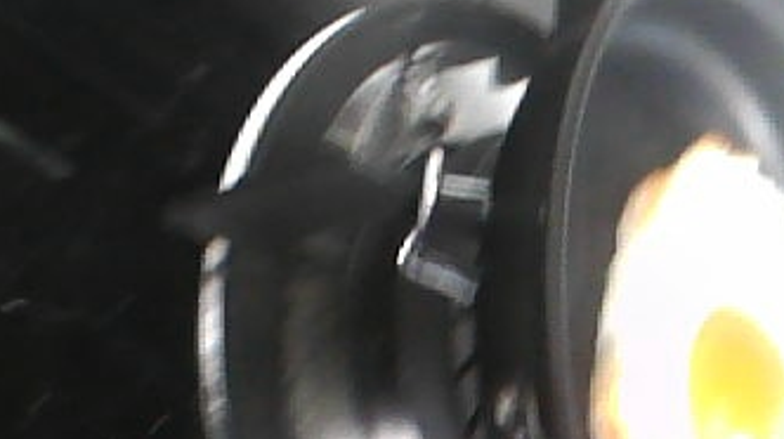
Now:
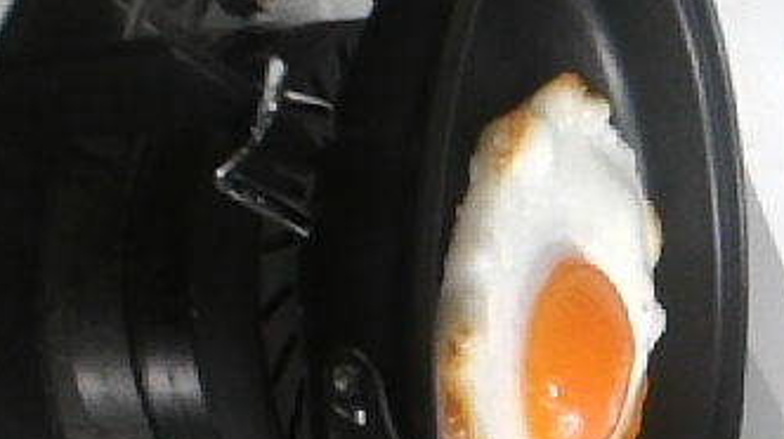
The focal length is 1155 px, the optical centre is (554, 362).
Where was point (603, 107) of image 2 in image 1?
[748, 160]
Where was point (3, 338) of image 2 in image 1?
[259, 408]
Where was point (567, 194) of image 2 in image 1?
[720, 245]
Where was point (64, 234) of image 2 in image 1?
[300, 322]
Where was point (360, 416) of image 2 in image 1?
out of view
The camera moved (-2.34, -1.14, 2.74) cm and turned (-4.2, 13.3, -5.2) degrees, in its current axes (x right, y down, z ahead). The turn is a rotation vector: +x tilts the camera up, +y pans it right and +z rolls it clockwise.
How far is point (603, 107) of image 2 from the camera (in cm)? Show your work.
In image 1: (748, 160)
Lens distortion: small
Corrected for the turn = (748, 160) rotated by (4.2, -13.3, 5.2) degrees = (500, 81)
Shift in x = 500 - 603 = -103 px
Pixels from centre = 500 - 554 = -54 px
Depth = (focal length * move right - pixels from centre * move ahead) / shift = (1155 * (-2.34) - (-54) * 2.74) / (-103) = (-2702.7 - (-147.96)) / (-103) = -2554.74 / (-103) = 24.8 cm
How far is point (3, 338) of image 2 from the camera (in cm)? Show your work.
In image 1: (259, 408)
Lens distortion: small
Corrected for the turn = (259, 408) rotated by (4.2, -13.3, 5.2) degrees = (-50, 281)
Shift in y = 281 - 338 = -57 px
Pixels from centre = 281 - 362 = -81 px
Depth = (focal length * move down - pixels from centre * move ahead) / shift = (1155 * (-1.14) - (-81) * 2.74) / (-57) = (-1316.7 - (-221.94)) / (-57) = -1094.76 / (-57) = 19.2 cm
